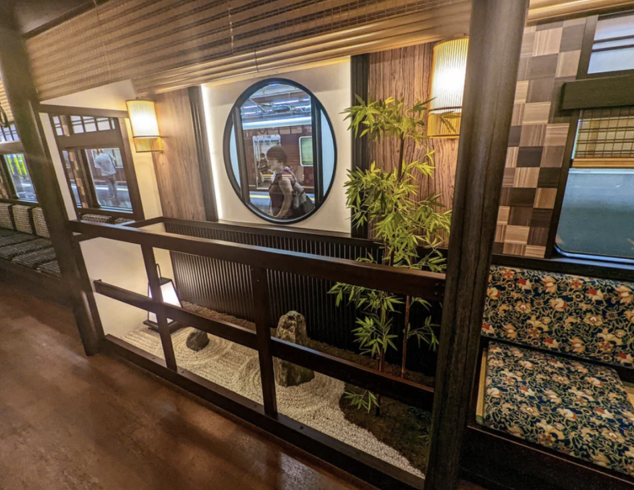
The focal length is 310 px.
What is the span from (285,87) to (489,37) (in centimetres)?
220

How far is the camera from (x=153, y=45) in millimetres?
1651

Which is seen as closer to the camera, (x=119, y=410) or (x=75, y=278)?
(x=119, y=410)

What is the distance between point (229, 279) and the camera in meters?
3.36

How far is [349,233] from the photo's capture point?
253cm

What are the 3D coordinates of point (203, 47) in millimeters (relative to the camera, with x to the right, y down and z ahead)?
(-577, -1004, 1552)

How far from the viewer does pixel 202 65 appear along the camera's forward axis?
188 centimetres

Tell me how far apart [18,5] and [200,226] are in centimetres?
203

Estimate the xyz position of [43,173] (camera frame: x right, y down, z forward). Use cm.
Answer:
(-187, -49, 207)

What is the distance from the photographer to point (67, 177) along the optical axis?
2399 millimetres

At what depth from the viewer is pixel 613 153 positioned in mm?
1631

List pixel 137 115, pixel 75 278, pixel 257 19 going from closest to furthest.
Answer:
pixel 257 19
pixel 75 278
pixel 137 115

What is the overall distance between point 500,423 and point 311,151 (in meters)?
2.29

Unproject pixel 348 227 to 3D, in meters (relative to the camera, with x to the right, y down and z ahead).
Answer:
(0.26, -0.14, 2.55)

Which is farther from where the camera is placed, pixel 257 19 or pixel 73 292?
pixel 73 292

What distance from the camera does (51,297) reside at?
3485 millimetres

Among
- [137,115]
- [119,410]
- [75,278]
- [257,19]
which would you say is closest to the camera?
[257,19]

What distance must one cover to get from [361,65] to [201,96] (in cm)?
161

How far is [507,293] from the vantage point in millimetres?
1875

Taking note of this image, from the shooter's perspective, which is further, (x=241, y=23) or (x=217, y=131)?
(x=217, y=131)

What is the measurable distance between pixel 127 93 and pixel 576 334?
3.95 m

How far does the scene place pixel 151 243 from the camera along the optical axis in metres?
1.74

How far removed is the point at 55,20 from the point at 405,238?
8.20 feet
